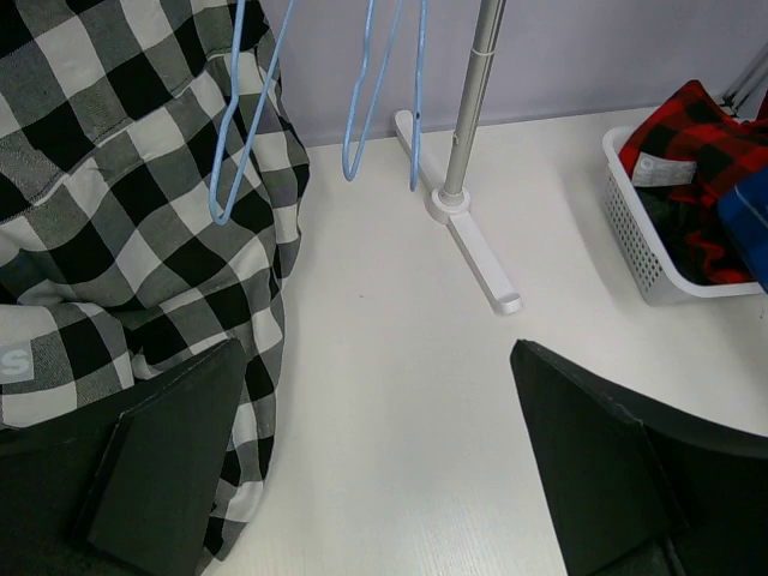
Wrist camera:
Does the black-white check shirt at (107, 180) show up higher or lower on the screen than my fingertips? Higher.
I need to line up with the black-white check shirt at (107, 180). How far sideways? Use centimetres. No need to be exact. Left 22 cm.
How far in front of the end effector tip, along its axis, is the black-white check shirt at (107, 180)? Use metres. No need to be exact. Approximately 0.22 m.
